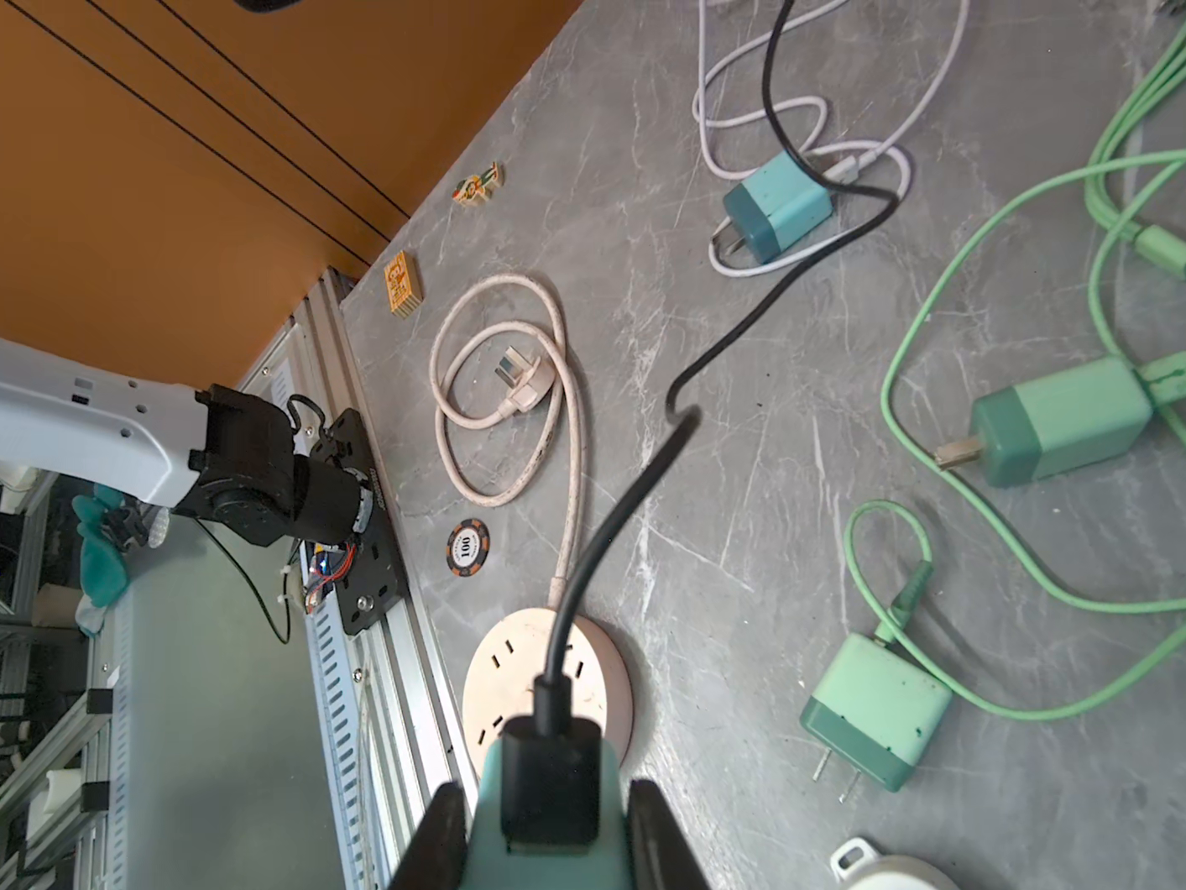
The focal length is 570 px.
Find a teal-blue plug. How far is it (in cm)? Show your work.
Position in the image: (778, 204)
Opposite edges: (743, 181), (793, 242)
Apparent size = √((793 − 743)² + (242 − 181)²) = 79 px
Real size ≈ 4.4 cm
Depth = focal length × real size ÷ apparent size = 570 × 4.4 ÷ 79 = 31.7 cm
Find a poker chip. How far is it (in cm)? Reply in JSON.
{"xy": [470, 536], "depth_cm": 41.2}
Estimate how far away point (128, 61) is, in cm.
47.5
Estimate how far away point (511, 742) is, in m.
0.081
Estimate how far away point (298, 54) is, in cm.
51.5
